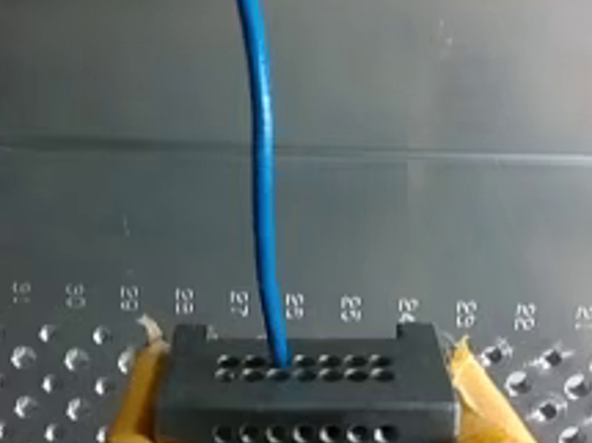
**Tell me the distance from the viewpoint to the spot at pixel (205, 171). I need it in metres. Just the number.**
0.286

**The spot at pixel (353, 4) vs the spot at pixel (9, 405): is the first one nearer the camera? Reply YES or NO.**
YES

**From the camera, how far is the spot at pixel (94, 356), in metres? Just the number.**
0.304

